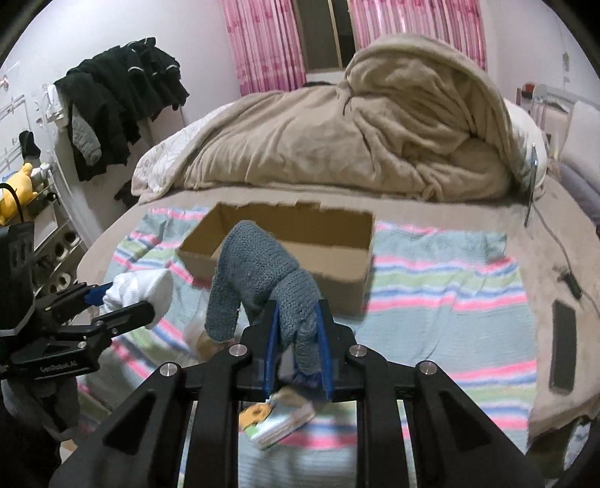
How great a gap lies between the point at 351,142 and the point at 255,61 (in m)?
2.754

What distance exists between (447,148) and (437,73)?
0.171 meters

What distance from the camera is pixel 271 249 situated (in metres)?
0.136

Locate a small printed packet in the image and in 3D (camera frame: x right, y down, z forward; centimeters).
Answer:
(279, 420), at (-1.4, 14.6, 15.3)

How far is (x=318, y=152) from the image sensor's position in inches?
19.57

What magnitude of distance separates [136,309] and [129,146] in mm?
1926

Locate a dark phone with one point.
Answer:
[563, 345]

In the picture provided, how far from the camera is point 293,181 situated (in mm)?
563

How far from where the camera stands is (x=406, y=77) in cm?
34.4

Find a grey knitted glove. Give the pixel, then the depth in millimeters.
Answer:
(259, 274), 127 millimeters

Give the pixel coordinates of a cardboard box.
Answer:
[293,247]

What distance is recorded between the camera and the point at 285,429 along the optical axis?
149 mm

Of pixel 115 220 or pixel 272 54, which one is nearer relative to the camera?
pixel 115 220

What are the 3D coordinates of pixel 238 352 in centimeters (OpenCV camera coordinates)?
(-2.1, 3.9, 7.6)

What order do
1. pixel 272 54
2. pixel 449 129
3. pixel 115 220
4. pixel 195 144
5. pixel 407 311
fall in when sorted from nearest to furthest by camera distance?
pixel 407 311
pixel 449 129
pixel 195 144
pixel 115 220
pixel 272 54

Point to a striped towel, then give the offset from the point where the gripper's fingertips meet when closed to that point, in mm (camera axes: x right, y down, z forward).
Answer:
(442, 277), offset (195, 6, 135)

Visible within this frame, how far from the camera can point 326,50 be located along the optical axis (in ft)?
6.677

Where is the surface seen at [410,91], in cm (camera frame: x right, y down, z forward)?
(24.3, -33.1, 37.1)

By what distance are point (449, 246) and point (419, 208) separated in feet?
0.508

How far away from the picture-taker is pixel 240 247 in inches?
5.30

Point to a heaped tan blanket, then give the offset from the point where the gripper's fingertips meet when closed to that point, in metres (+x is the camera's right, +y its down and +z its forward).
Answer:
(337,142), offset (0.091, -0.271, 0.350)

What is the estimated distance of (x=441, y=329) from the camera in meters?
0.207

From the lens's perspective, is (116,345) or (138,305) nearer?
(138,305)
